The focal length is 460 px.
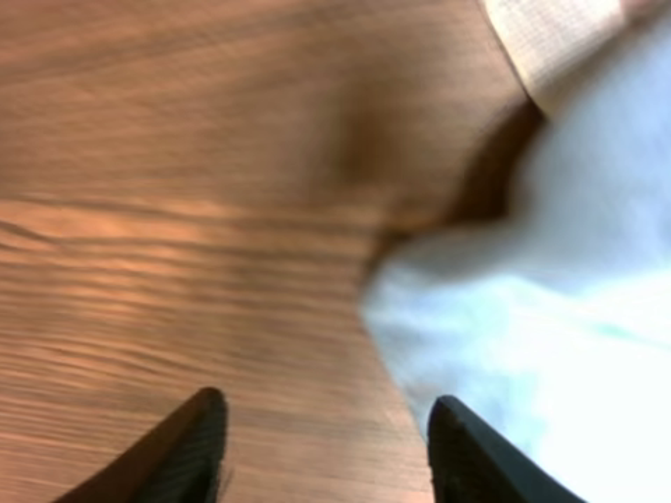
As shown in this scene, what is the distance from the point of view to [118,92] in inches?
5.23

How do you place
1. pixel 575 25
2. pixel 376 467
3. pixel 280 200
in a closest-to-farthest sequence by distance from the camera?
pixel 575 25
pixel 280 200
pixel 376 467

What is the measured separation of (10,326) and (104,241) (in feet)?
0.186

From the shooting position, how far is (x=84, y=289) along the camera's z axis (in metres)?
0.155

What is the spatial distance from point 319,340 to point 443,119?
0.252ft

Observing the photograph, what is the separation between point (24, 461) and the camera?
186 millimetres

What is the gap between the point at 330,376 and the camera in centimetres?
15.0

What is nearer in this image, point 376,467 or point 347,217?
point 347,217

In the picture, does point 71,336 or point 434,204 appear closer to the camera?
point 434,204

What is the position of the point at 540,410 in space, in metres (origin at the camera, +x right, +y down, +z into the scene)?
(0.064, 0.050, 0.142)

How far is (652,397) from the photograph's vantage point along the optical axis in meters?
0.135

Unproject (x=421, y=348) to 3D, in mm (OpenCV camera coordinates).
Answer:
(27, 30, 142)

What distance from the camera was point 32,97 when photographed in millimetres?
137

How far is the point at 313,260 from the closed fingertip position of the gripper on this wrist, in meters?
0.054

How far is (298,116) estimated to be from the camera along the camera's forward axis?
0.417ft

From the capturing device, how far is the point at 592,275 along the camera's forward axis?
5.03 inches

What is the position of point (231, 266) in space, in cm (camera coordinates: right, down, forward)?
(-3.3, 0.5, 14.4)

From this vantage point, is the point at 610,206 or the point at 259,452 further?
the point at 259,452

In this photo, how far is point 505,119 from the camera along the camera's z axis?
0.119m

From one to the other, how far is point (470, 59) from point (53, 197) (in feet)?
0.440

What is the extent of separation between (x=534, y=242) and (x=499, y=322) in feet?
0.085

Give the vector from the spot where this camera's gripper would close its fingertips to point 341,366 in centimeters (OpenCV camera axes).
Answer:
(0.4, 0.4, 5.3)

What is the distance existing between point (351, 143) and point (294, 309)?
55mm

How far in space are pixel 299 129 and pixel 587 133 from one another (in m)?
0.076

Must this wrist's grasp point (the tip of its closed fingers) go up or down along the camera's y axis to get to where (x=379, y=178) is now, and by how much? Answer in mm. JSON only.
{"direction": "up", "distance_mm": 55}

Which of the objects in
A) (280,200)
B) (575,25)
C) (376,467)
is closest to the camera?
(575,25)

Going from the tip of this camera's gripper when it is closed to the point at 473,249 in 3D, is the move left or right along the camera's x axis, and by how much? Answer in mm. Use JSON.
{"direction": "right", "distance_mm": 41}
